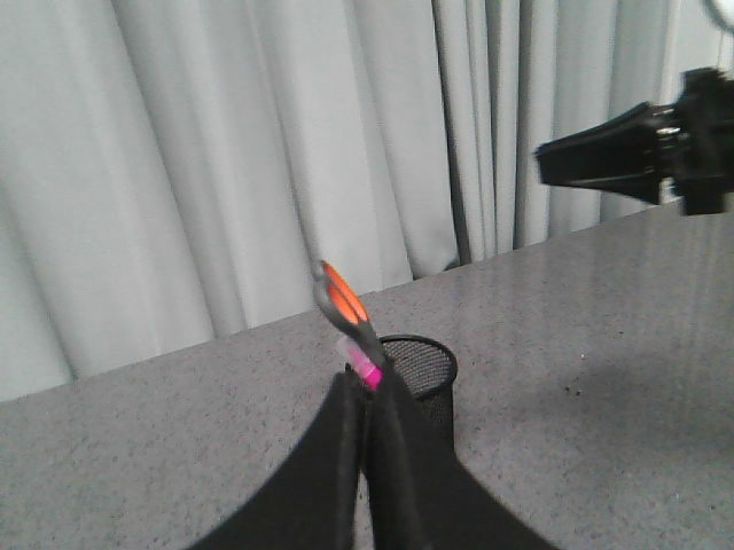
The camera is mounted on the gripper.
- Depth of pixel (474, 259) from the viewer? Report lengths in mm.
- Roughly 866 mm from the viewpoint.
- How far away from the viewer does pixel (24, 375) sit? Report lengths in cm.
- Looks like 59.7 cm.
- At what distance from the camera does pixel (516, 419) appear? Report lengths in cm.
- Depth: 52.0 cm.
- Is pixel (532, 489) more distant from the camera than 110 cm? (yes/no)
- No
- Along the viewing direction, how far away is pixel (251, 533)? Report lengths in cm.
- It's roughly 6.2 cm from the lens.
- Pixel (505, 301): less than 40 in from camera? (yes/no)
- Yes
